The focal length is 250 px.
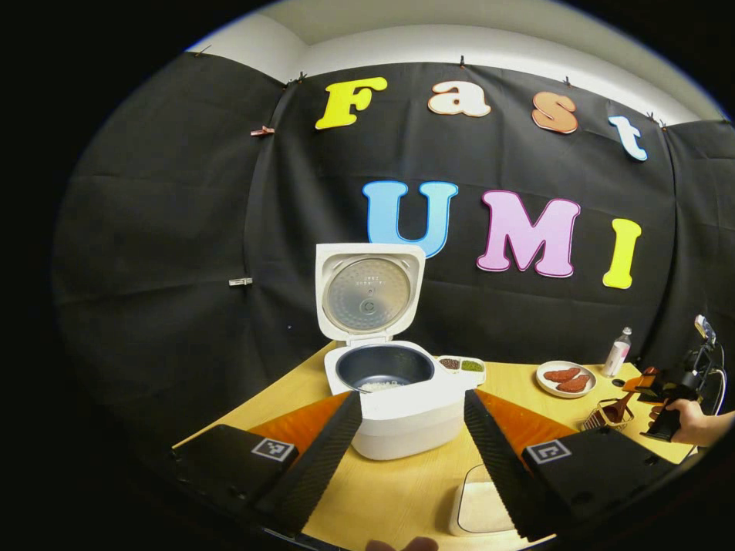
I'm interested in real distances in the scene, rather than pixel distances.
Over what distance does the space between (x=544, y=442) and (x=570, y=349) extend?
0.90 m

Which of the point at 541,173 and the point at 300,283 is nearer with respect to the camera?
the point at 541,173

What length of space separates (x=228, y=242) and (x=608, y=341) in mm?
1554

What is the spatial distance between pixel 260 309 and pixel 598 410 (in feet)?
3.86

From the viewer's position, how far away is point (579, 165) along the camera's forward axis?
0.54 meters

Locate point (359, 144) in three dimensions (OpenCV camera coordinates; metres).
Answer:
(-0.053, -0.552, 0.803)

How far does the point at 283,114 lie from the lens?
35.02 inches

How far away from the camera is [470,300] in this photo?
0.75 metres

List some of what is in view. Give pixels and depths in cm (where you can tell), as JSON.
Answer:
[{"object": "table", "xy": [395, 491]}, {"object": "open rice cooker", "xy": [395, 391], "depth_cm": 32.5}]

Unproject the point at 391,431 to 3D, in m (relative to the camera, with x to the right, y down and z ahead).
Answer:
(0.022, 0.251, 0.283)

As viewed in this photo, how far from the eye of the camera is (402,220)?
31.21 inches

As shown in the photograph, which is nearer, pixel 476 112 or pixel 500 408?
pixel 500 408

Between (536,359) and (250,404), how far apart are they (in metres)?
0.91

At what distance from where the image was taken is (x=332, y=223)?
0.87 meters

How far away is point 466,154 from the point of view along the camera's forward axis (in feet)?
2.27

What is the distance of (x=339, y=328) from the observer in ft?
1.76

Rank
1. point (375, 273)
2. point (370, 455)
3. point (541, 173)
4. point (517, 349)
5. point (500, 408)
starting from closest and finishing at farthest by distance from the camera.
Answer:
point (500, 408)
point (370, 455)
point (375, 273)
point (541, 173)
point (517, 349)

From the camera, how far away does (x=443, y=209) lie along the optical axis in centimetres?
74.6
